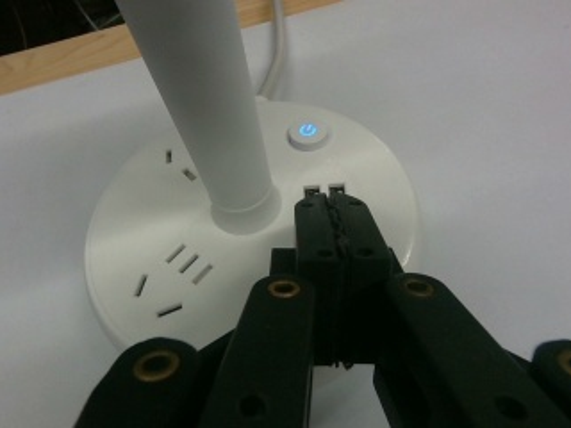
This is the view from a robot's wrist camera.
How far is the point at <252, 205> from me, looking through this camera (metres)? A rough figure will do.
0.12 metres
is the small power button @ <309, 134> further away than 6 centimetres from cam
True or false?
True
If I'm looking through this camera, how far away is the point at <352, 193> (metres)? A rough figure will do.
0.13 metres
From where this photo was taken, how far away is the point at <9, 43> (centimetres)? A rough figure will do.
118 centimetres
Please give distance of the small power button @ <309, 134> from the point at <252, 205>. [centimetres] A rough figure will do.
4 centimetres
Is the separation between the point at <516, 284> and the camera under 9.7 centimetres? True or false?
False
